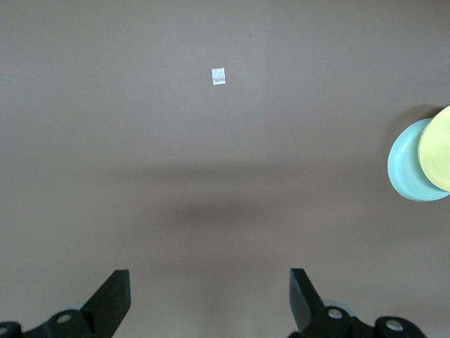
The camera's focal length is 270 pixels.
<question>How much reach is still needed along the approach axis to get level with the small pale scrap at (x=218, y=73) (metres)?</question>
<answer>About 0.378 m</answer>
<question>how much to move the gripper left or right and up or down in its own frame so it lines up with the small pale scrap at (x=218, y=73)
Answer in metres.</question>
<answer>Left: 0.007 m, up: 0.218 m</answer>
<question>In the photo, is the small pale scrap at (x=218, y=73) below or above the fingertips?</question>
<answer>Above</answer>
